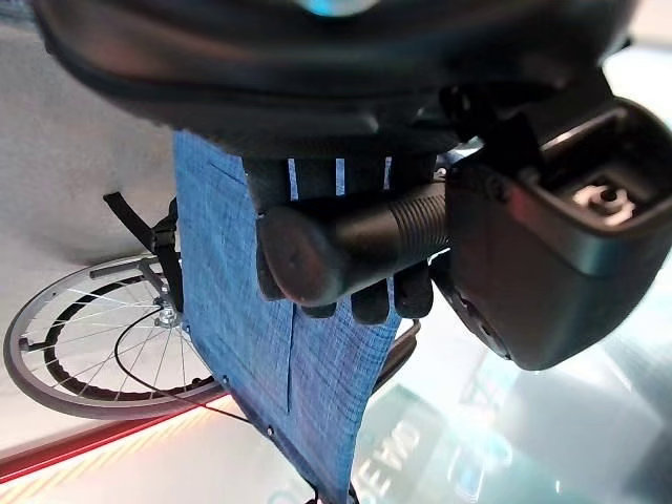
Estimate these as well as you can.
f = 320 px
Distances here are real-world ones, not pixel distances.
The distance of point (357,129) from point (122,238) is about 0.934 m.
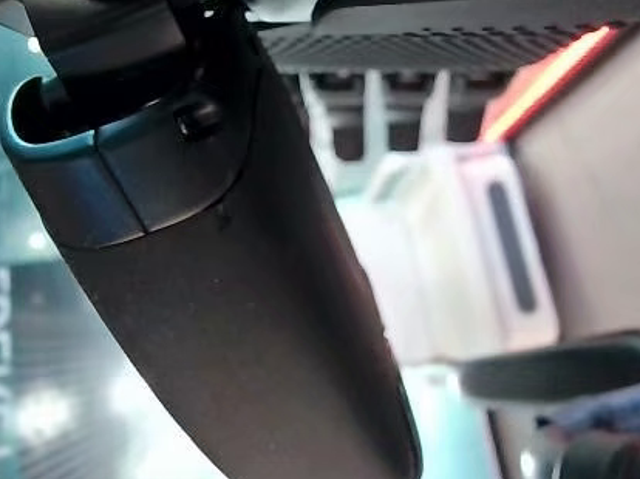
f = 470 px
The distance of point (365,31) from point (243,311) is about 0.042 m.
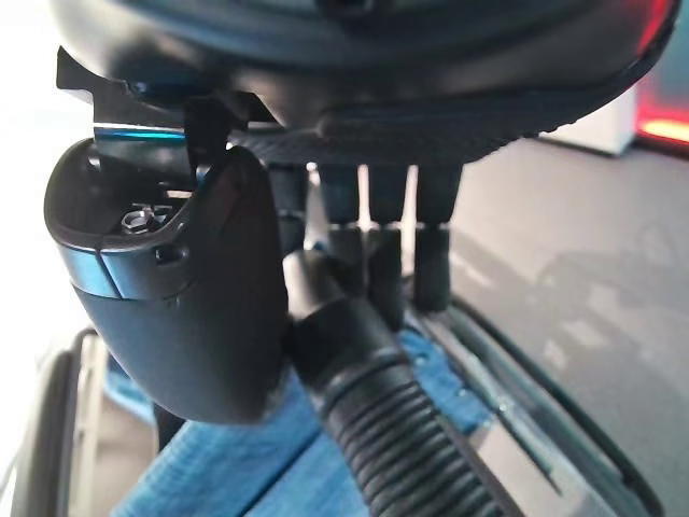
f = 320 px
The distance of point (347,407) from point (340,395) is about 0.003 m.
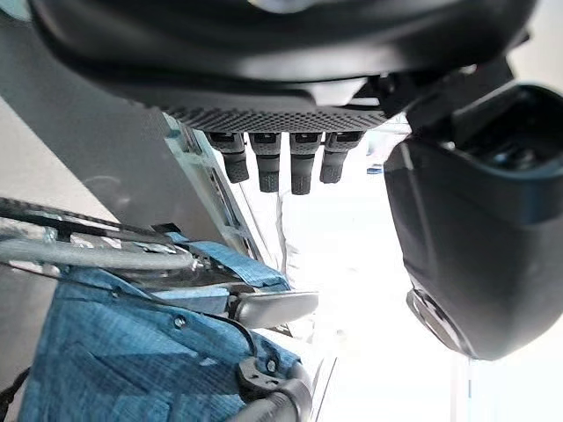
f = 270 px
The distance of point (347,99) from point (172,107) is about 0.041 m.
